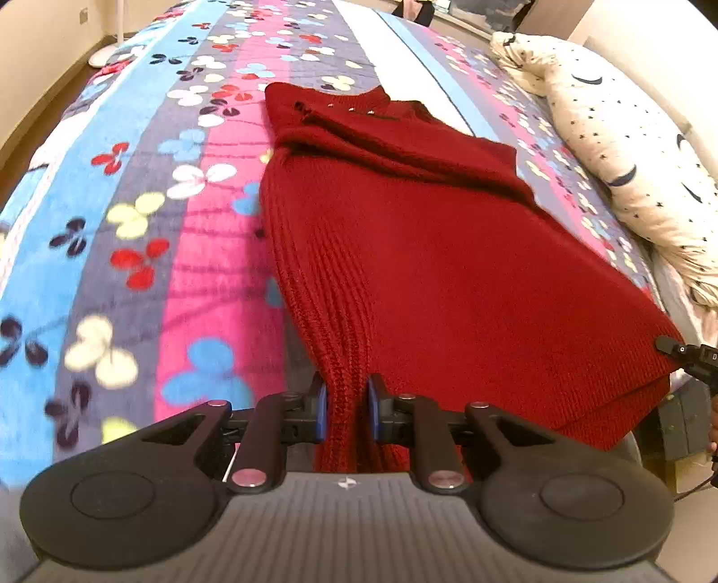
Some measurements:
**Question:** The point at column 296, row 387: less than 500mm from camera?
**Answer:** Yes

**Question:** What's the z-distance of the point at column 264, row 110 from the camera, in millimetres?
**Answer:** 455

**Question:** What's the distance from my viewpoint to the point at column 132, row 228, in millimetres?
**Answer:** 291

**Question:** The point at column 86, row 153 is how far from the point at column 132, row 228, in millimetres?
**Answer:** 176

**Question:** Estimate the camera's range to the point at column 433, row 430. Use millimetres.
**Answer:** 82

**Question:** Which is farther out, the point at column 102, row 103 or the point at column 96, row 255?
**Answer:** point at column 102, row 103

